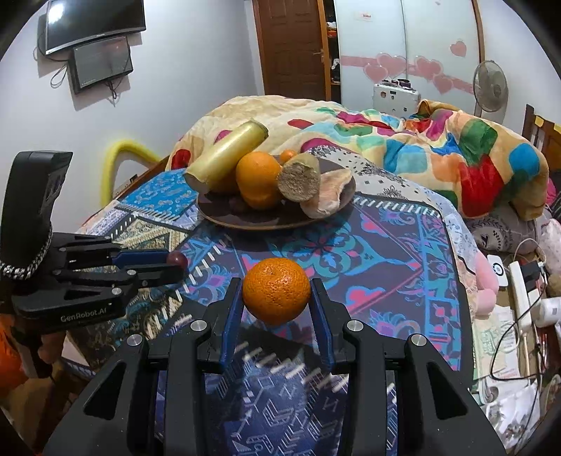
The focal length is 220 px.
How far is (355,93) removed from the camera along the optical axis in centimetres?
155.6

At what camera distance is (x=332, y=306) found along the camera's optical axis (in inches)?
3.60

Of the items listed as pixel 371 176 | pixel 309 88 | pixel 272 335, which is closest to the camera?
pixel 272 335

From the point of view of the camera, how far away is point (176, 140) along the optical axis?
144.6 cm

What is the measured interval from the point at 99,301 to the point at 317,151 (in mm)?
434

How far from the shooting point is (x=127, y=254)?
0.512ft

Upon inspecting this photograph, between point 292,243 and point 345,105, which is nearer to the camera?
point 292,243

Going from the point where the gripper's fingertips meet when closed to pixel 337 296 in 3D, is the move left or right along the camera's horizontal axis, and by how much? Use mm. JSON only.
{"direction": "right", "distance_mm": 47}

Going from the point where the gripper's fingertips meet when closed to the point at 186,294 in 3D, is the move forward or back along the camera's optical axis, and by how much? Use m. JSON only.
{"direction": "forward", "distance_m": 0.039}

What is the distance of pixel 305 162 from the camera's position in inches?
6.72

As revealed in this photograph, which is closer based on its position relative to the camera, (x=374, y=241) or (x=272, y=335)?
(x=272, y=335)

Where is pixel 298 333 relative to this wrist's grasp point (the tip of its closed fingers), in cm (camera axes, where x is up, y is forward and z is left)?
(-3.1, 0.7, -1.5)

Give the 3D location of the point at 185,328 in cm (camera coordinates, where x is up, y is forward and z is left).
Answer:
(-3.7, 7.3, 3.4)

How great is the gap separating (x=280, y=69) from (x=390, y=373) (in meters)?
2.886

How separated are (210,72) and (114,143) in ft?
3.866

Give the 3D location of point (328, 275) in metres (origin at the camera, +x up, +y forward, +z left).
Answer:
(-0.035, 0.172, -0.044)

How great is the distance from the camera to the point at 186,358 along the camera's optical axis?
5.8cm

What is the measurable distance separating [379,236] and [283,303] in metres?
0.142

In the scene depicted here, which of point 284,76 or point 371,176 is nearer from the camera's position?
point 371,176

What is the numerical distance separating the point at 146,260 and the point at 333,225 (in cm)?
18.5

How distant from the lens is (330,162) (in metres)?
0.298

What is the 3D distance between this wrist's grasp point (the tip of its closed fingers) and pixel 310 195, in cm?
8.4

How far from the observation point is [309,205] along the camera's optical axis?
7.13 inches

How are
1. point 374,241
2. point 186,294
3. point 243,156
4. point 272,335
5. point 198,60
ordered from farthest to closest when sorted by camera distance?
1. point 198,60
2. point 243,156
3. point 374,241
4. point 186,294
5. point 272,335

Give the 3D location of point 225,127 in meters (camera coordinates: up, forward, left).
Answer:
(0.351, 0.649, 0.159)

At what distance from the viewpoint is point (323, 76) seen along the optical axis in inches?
78.09

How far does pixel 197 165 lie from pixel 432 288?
0.803ft
